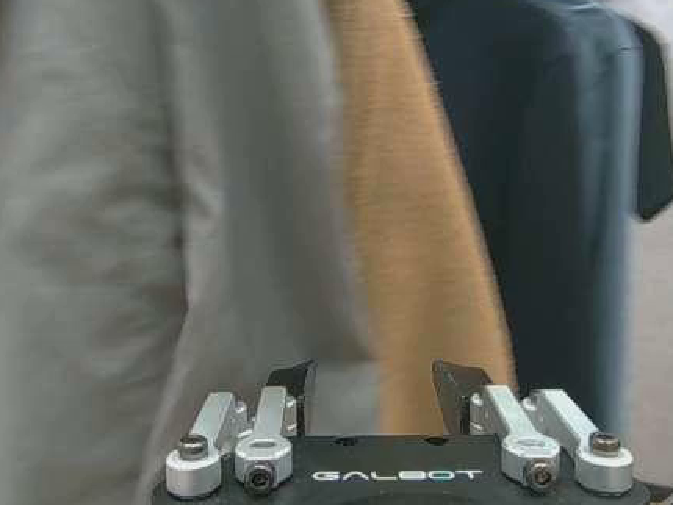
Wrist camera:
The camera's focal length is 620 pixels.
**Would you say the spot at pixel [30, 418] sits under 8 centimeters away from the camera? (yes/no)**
No.

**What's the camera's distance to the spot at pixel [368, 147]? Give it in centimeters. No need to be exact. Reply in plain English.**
The distance from the camera to the spot at pixel [368, 147] is 25 centimeters.

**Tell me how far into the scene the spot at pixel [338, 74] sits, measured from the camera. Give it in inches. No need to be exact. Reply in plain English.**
The spot at pixel [338, 74] appears at a camera distance of 9 inches.

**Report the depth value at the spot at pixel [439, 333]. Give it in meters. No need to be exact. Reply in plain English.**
The camera sees the spot at pixel [439, 333] at a depth of 0.27 meters.

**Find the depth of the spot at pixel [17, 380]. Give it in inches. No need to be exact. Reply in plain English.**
The spot at pixel [17, 380] appears at a camera distance of 7 inches.

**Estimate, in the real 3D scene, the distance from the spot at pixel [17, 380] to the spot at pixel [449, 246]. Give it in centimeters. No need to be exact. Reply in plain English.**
The actual distance between the spot at pixel [17, 380] and the spot at pixel [449, 246] is close to 17 centimeters.

